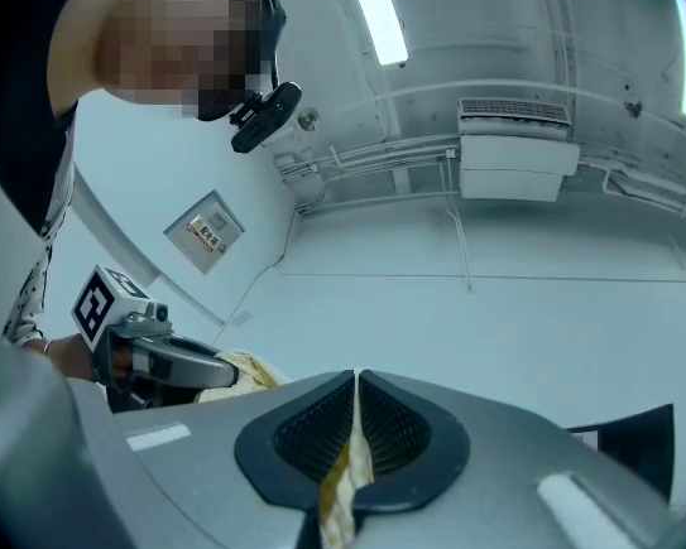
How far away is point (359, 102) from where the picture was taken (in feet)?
4.158

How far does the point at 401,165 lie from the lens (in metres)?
1.621

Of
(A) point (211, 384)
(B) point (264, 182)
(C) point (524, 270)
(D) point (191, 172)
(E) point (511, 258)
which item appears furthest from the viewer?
(B) point (264, 182)

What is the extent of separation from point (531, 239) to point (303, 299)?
6.159 feet

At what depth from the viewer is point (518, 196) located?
1138 mm

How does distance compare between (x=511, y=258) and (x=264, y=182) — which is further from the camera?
(x=264, y=182)

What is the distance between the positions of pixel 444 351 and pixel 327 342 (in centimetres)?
69.4

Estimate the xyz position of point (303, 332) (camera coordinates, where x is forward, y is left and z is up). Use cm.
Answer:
(129.0, 27.5, -40.3)

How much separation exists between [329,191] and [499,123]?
1.744 metres

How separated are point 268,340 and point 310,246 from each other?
101.3cm

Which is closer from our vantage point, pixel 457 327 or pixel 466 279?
pixel 457 327

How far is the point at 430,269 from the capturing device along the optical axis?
1.262 metres

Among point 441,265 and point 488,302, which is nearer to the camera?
point 488,302

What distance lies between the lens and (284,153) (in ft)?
5.975

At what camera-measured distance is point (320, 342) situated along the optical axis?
1.197m

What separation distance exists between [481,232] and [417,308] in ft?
2.880

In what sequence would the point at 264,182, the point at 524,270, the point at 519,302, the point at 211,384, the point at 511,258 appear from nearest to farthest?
the point at 211,384 → the point at 519,302 → the point at 524,270 → the point at 511,258 → the point at 264,182

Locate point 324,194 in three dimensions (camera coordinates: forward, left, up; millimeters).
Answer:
(2088, 221, 903)

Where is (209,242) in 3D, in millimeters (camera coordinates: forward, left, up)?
(1384, 1083, 258)

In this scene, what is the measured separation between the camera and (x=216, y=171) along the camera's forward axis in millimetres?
1361

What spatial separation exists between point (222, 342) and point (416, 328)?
4.745 feet

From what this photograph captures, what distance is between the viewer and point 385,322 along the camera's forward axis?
1.128 metres

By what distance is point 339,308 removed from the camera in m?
1.323
